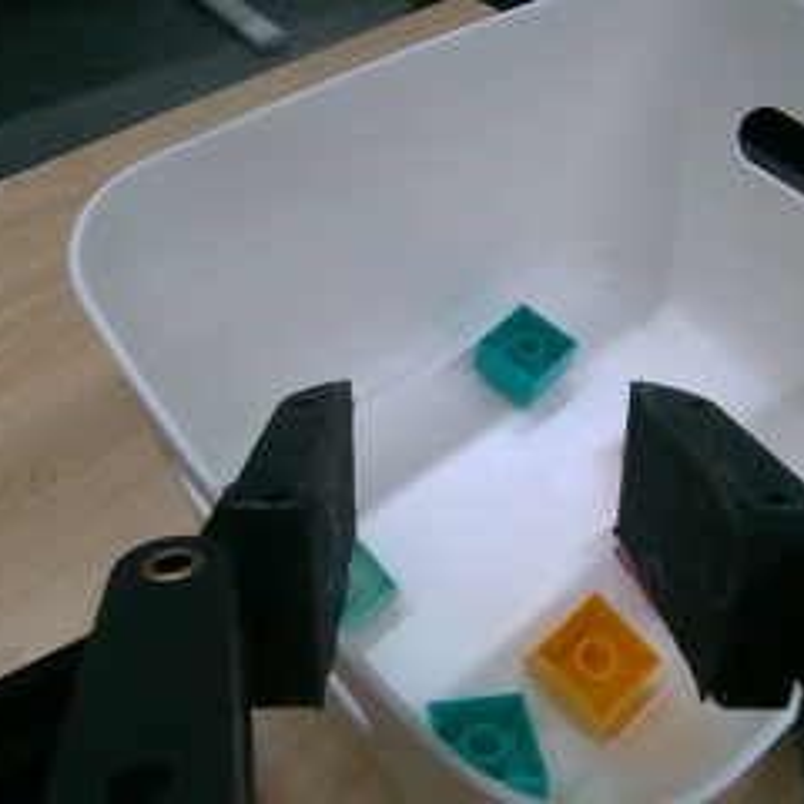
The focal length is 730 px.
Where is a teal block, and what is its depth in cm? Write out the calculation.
Position in the image: (524, 346)
Opposite edges: (494, 383), (550, 326)
Size in the image = sqrt((550 - 494)**2 + (383 - 326)**2) = 80 px
Actual size ~ 3.4 cm
Depth = focal length * actual size / size in the image = 730 * 3.4 / 80 = 31.0 cm
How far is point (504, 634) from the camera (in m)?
0.263
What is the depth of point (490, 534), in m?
0.285
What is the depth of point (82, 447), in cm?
29.8
